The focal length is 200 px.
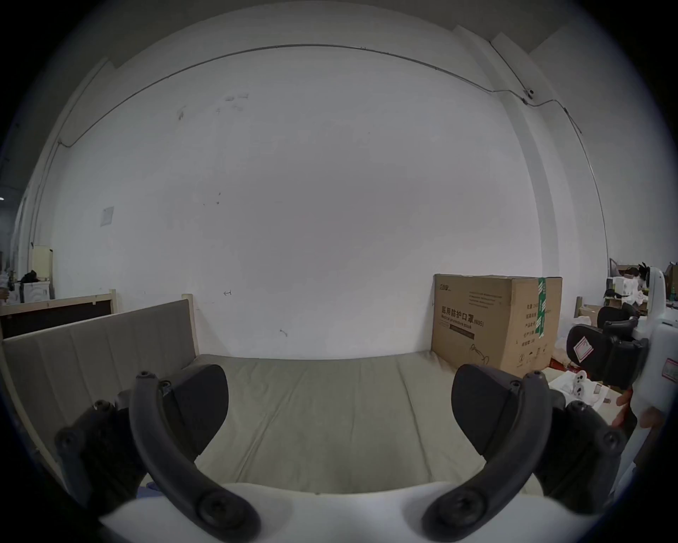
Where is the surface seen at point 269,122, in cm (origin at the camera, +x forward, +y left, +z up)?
(107.0, 47.5, 102.6)

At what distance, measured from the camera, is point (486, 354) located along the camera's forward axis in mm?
688

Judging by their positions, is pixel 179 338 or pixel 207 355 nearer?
pixel 179 338

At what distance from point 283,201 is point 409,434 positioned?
1239 millimetres

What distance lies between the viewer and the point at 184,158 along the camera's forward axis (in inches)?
39.68

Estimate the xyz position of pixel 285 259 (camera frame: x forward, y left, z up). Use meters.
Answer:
(1.100, 0.301, 0.074)

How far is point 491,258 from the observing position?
1.25 m

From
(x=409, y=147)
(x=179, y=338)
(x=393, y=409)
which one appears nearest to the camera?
(x=393, y=409)

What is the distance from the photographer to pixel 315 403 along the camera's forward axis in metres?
0.67

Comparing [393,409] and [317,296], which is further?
[317,296]

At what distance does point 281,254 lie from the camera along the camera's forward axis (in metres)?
1.10

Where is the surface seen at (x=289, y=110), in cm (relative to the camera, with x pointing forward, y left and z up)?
(108.1, 34.8, 112.9)

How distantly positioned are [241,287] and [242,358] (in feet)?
1.42

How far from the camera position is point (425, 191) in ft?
3.87

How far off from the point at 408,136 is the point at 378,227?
0.74 m

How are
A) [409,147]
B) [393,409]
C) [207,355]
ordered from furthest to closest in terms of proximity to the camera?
[409,147], [207,355], [393,409]

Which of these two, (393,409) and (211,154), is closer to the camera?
(393,409)

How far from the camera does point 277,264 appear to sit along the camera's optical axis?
3.595 feet

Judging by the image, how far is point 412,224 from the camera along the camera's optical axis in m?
1.18

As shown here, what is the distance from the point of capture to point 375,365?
101.8cm

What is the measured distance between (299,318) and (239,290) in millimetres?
384

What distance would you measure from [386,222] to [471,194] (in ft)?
2.49

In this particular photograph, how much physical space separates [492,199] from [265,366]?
2.00 metres
